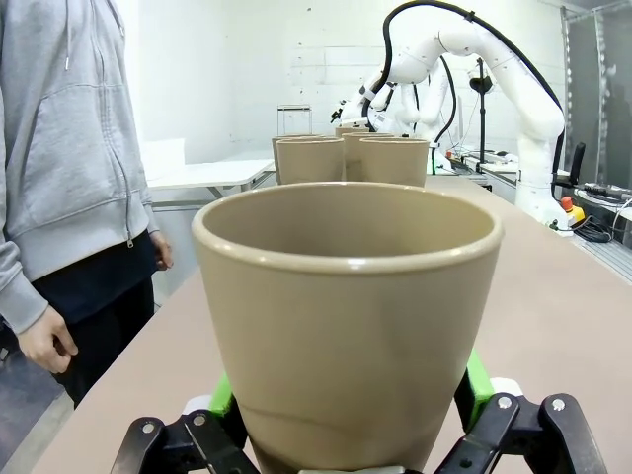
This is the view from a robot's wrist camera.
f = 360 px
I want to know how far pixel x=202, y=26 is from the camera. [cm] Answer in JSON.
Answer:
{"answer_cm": 248.1}
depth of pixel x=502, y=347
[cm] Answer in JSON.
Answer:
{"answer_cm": 27.8}
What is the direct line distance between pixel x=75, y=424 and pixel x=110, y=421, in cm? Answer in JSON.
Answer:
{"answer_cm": 3.0}
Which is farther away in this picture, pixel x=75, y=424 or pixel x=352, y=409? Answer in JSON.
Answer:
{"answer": "pixel x=75, y=424"}
